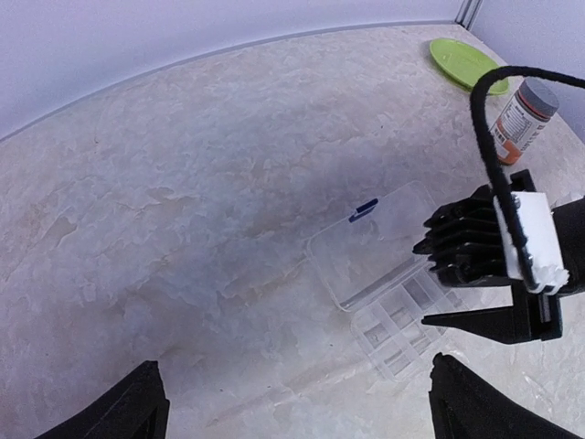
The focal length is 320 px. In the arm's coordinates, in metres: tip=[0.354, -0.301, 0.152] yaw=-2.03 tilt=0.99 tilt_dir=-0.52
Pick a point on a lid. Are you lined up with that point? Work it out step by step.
Lid: pixel (537, 95)
Spot straight below the gripper: (277, 386)
Offset right in the image: about 0.266 m
Offset up in the image: about 0.240 m
Image right, in the arm's axes = (cos(yaw), sin(yaw)) = (cos(-2.03), sin(-2.03)) = (-0.443, -0.896)
Image up, in the arm's axes = (-sin(yaw), cos(yaw)) = (0.896, -0.443)
Move = offset right * image right + offset up * image up = 0.266 * (-0.443, -0.896) + 0.240 * (0.896, -0.443) = (0.097, -0.345) m
New position = tip + move = (0.354, -0.301) + (0.097, -0.345) = (0.451, -0.646) m
Length of the move = sqrt(0.097^2 + (-0.345)^2) = 0.358 m
Lined up (within 0.02 m)? 0.358 >= 0.02, so no
